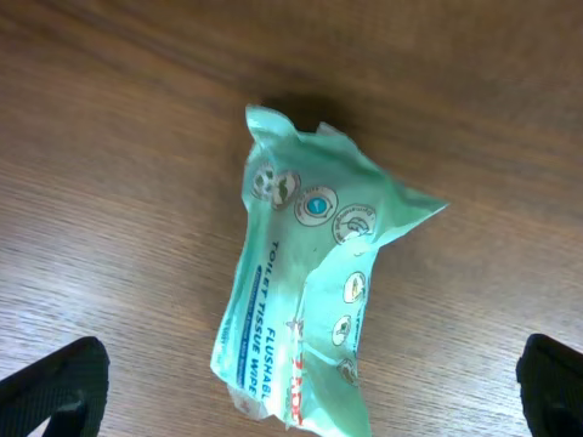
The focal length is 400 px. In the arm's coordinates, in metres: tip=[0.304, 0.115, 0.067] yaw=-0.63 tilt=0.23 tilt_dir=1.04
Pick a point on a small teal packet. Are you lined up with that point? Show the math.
Small teal packet: at (330, 208)
Where the gripper would land: (327, 293)
Offset right in the image ≈ 0.001 m
Offset up in the image ≈ 0.031 m
Image right, in the arm's axes = (cos(yaw), sin(yaw)) = (cos(-0.63), sin(-0.63)) = (0.808, -0.589)
Image up, in the arm's axes = (-sin(yaw), cos(yaw)) = (0.589, 0.808)
Move = offset right · image right + offset up · image up = 0.001 · (0.808, -0.589) + 0.031 · (0.589, 0.808) = (0.019, 0.024) m
Target = tip + move = (0.304, 0.115) + (0.019, 0.024) = (0.323, 0.139) m
Length of the move = √(0.019² + 0.024²) = 0.031 m
Lined up (within 0.02 m)? 0.031 ≥ 0.02, so no
